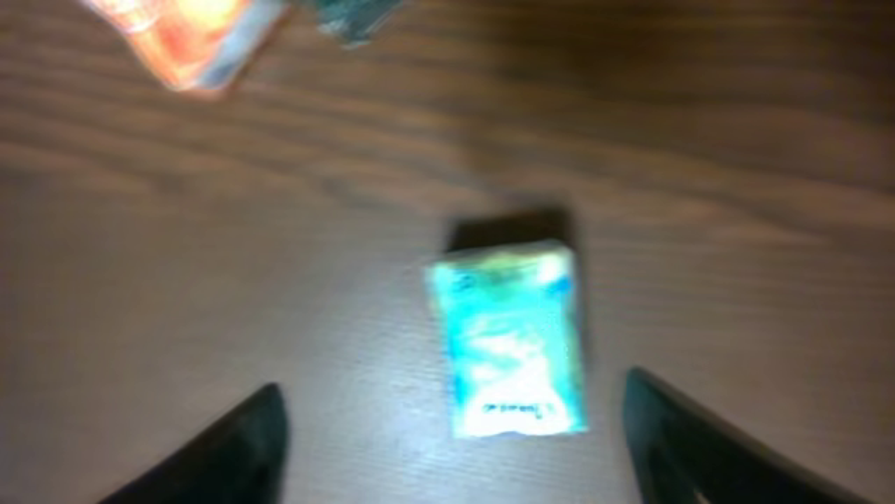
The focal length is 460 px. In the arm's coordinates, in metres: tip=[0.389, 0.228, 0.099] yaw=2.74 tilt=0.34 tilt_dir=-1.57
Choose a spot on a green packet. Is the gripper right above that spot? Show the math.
Green packet: pixel (501, 287)
Spot straight below the gripper: (472, 318)
Offset right in the picture ≈ 0.011 m
Offset up in the picture ≈ 0.012 m
Picture right, in the arm's axes = (cos(yaw), sin(yaw)) = (cos(2.74), sin(2.74)) = (-0.920, 0.391)
Picture up, in the arm's axes = (-sin(yaw), cos(yaw)) = (-0.391, -0.920)
Move = offset right × picture right + offset up × picture up = 0.011 × (-0.920, 0.391) + 0.012 × (-0.391, -0.920) = (-0.015, -0.007) m
Target = tip + move = (0.389, 0.228) + (-0.015, -0.007) = (0.374, 0.221) m
Length of the move = √((-0.015)² + (-0.007)²) = 0.017 m
Lined up (within 0.02 m)? 0.017 < 0.02, so yes
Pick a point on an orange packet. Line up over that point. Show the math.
Orange packet: pixel (193, 39)
Spot straight below the gripper: (472, 318)
Offset right in the picture ≈ -0.104 m
Offset up in the picture ≈ 0.104 m
Picture right, in the arm's axes = (cos(yaw), sin(yaw)) = (cos(2.74), sin(2.74)) = (-0.920, 0.391)
Picture up, in the arm's axes = (-sin(yaw), cos(yaw)) = (-0.391, -0.920)
Move = offset right × picture right + offset up × picture up = -0.104 × (-0.920, 0.391) + 0.104 × (-0.391, -0.920) = (0.055, -0.136) m
Target = tip + move = (0.389, 0.228) + (0.055, -0.136) = (0.444, 0.092) m
Length of the move = √(0.055² + (-0.136)²) = 0.147 m
Lined up to begin with (within 0.02 m)? 0.147 ≥ 0.02, so no
